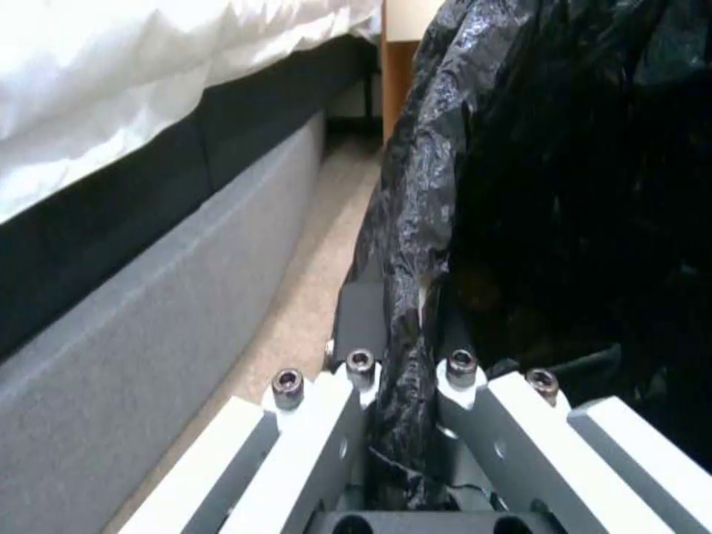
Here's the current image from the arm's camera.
Compute the depth of the surface at (x=50, y=406) in camera coordinates. Reply in plain English.
The camera is separated from the surface at (x=50, y=406) by 0.308 meters.
Tell me the distance between the camera and the surface at (x=332, y=51). Reply in plain English.
The camera depth at the surface at (x=332, y=51) is 0.865 meters.
the depth at the surface at (x=68, y=335)? Reply in plain English.
The surface at (x=68, y=335) appears at a camera distance of 0.321 meters.
Camera-to-surface at (x=621, y=76) range? Reply in plain English.
From the lens, the surface at (x=621, y=76) is about 0.153 meters away.
distance camera the surface at (x=199, y=225)
Reply in plain English.
The surface at (x=199, y=225) sits 0.470 meters from the camera.
Given the surface at (x=343, y=255) and the surface at (x=658, y=94), return the one farther from the camera. Reply in plain English.
Of the two, the surface at (x=343, y=255) and the surface at (x=658, y=94), the farther is the surface at (x=343, y=255).
Now find how far the surface at (x=658, y=94) is from the surface at (x=199, y=225). Reply in plain English.
Measured point to point, the surface at (x=199, y=225) and the surface at (x=658, y=94) are 0.459 meters apart.
